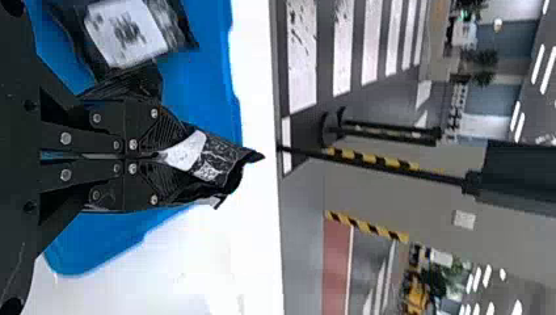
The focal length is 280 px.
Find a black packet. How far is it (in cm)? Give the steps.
Position in the image: (122, 32)
Endpoints: (70, 40), (194, 40)
Span in pixels = 194 - 70 = 124 px
True span: about 12.5 cm
Distance from the camera = focal length * true span / span in pixels = 280 * 12.5 / 124 = 28.2 cm
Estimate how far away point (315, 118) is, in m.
2.382
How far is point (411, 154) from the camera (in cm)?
243.4
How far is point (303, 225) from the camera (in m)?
2.562
